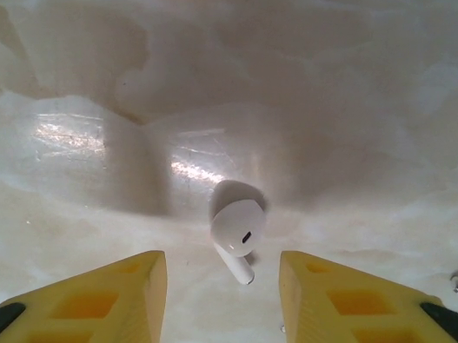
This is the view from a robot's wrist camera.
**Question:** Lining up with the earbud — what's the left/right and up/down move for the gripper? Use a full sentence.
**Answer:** The sideways and vertical offset from the gripper's axis to the earbud is 0.2 inches right and 0.3 inches up.

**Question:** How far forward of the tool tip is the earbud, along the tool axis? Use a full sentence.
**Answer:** Projected onto the approach axis, the distance from the fingertips to the earbud comes to 0.3 inches.

